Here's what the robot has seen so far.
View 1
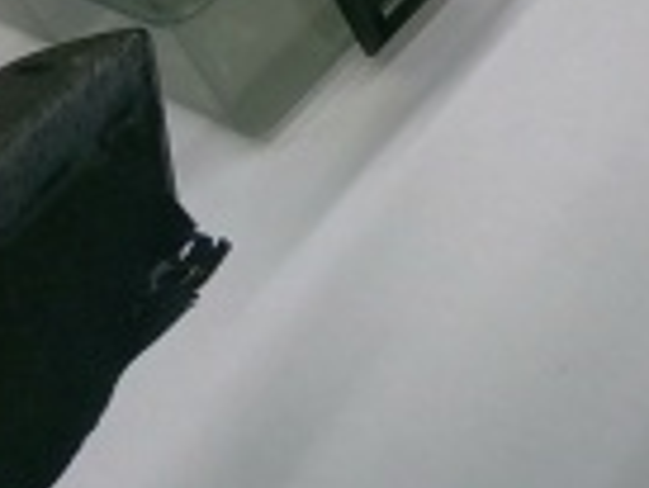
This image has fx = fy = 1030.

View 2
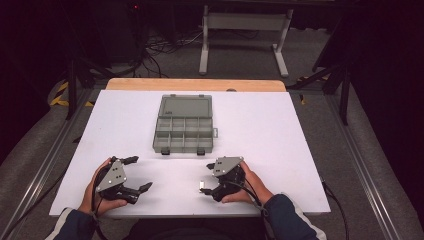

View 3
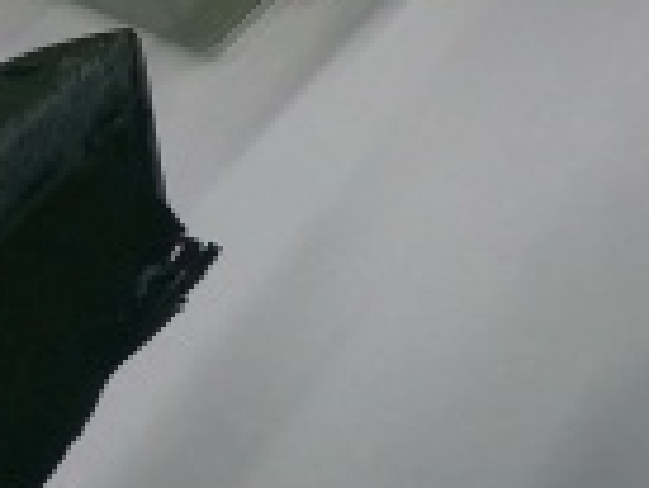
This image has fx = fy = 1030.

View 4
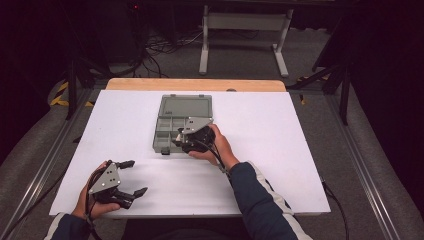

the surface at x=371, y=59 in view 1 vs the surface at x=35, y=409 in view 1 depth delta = 11.7 centimetres
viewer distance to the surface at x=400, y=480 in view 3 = 13.8 centimetres
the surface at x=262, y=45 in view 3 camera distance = 19.6 centimetres
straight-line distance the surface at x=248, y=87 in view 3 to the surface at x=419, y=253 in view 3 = 5.3 centimetres
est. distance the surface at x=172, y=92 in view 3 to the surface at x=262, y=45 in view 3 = 1.8 centimetres
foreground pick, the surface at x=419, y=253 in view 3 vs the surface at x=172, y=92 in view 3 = the surface at x=419, y=253 in view 3
